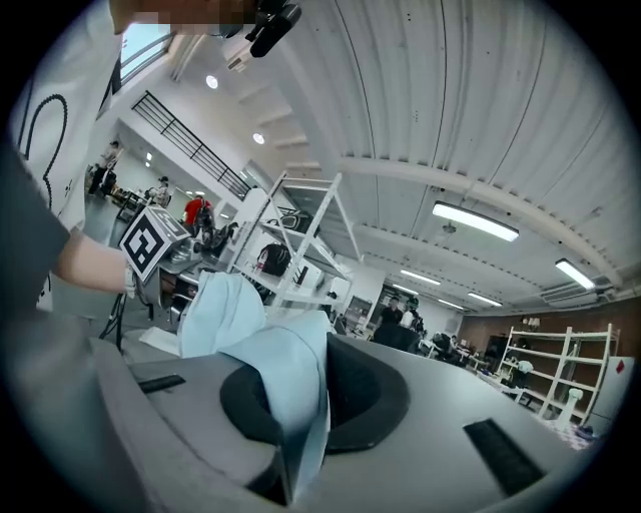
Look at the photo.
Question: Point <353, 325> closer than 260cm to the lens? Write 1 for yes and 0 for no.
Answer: 0

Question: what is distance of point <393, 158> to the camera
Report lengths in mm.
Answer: Maybe 1609mm.

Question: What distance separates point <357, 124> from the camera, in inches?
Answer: Maybe 54.7in.

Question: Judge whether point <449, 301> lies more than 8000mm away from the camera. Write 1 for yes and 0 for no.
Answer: 0

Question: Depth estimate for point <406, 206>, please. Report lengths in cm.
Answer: Its depth is about 231.6cm.

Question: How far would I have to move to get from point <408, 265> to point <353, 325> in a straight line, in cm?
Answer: approx 321.5cm

